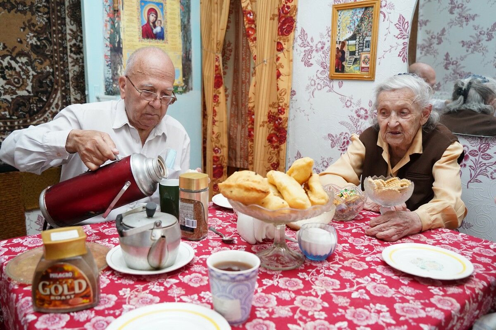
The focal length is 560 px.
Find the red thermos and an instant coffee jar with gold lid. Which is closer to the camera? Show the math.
Red thermos: at (102, 190), depth ~ 124.6 cm
Instant coffee jar with gold lid: at (65, 272), depth ~ 93.8 cm
Depths: 93.8 < 124.6
Closer to the camera: instant coffee jar with gold lid
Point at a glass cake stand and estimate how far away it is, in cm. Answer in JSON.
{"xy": [280, 221], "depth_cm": 109.8}
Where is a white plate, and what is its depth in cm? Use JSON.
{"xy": [427, 260], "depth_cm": 115.3}
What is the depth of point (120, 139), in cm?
168.8
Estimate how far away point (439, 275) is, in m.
1.075
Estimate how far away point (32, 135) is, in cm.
148.2
